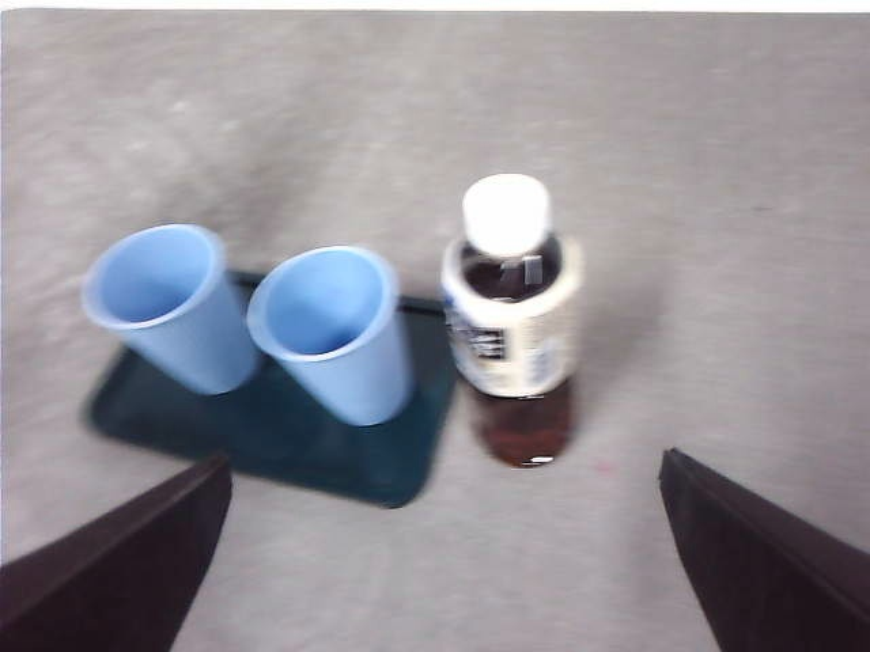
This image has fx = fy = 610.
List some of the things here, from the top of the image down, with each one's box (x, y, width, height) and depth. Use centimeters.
brown bottle: [442, 174, 138, 293]; 25.8 cm
light blue cup: [83, 224, 177, 170]; 43.0 cm
light blue cup: [247, 246, 166, 181]; 41.2 cm
dark green tray: [87, 297, 368, 211]; 42.9 cm

